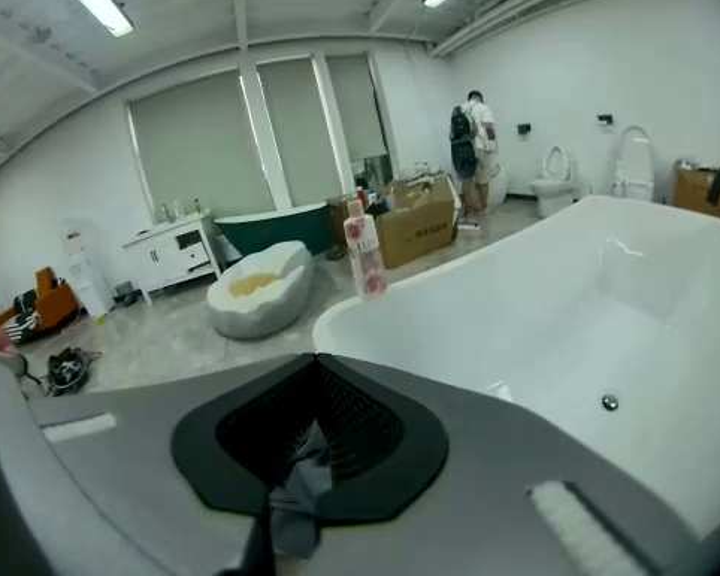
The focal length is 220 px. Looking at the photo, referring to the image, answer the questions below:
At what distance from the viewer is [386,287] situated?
0.501 meters

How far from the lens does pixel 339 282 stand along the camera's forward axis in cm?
178.4

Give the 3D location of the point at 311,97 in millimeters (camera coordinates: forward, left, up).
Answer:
(2179, 542, 2385)

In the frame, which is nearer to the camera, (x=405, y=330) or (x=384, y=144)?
(x=405, y=330)

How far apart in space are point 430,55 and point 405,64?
57.4cm

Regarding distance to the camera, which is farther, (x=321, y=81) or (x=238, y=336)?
(x=321, y=81)

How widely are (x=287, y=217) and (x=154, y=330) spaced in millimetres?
1600

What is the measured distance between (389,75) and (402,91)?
0.300m

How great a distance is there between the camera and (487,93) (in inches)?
93.17

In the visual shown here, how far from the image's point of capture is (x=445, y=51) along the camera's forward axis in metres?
2.215

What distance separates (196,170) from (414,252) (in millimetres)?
2617

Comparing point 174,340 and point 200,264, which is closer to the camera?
point 174,340

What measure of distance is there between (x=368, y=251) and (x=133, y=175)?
312.9cm

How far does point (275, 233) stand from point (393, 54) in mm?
3061

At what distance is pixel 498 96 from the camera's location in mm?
2278

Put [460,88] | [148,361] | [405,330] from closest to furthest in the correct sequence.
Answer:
[405,330]
[148,361]
[460,88]

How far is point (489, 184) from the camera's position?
2638 millimetres

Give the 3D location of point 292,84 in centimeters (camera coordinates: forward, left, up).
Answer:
(201.4, 76.8, 251.2)

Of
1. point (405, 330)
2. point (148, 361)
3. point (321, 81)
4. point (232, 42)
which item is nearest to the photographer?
point (405, 330)

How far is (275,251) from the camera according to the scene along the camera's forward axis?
177.7 centimetres

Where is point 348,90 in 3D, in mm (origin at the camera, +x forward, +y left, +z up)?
(2343, 57, 2639)

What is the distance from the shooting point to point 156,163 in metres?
1.753

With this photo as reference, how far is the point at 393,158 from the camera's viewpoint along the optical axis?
289.4cm
